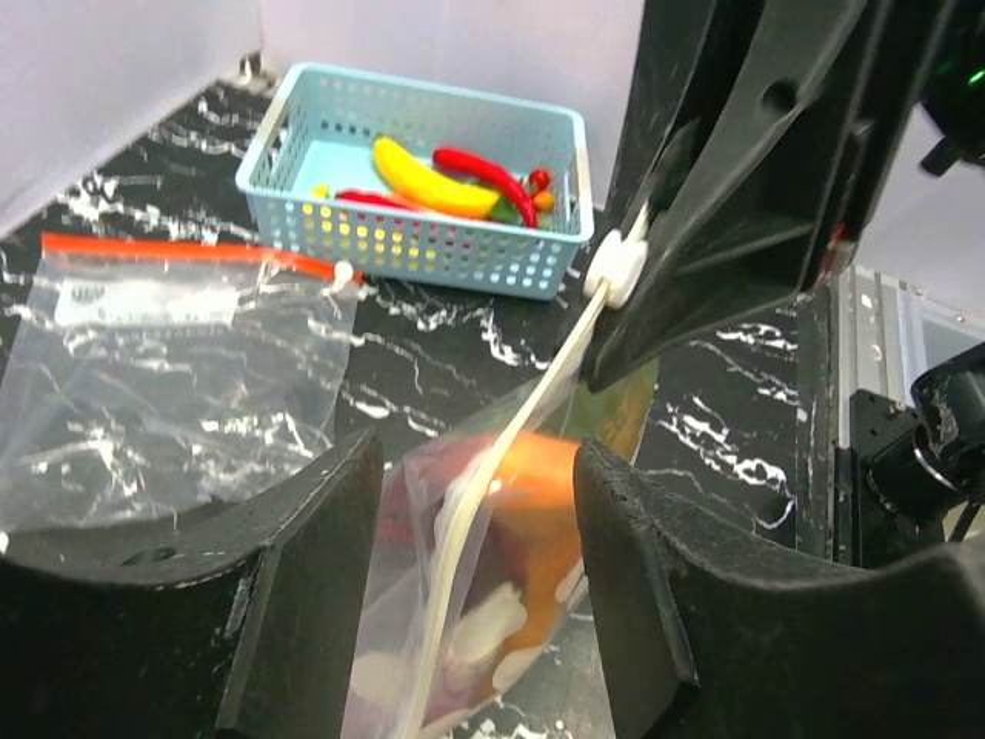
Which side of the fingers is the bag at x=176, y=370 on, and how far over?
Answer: Left: 23.4 cm
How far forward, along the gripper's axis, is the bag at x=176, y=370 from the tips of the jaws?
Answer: 21.5 cm
